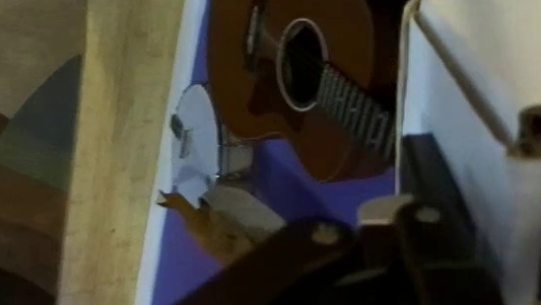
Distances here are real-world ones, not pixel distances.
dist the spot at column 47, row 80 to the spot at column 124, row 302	73 centimeters
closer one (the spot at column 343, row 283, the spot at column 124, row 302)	The spot at column 343, row 283
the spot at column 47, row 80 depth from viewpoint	169 centimeters
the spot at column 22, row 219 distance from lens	185 centimeters
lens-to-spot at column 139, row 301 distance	210 centimeters
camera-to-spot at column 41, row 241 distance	191 centimeters
